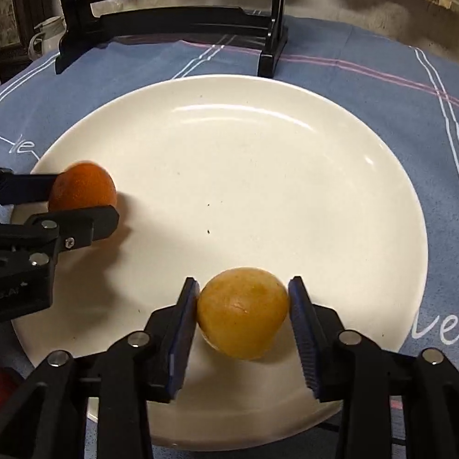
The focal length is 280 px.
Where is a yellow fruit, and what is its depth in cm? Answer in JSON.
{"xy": [243, 311], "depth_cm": 9.6}
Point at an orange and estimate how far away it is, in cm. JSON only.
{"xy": [83, 188], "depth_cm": 13.6}
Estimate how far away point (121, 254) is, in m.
0.157
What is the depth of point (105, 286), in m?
0.144
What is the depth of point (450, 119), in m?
0.240
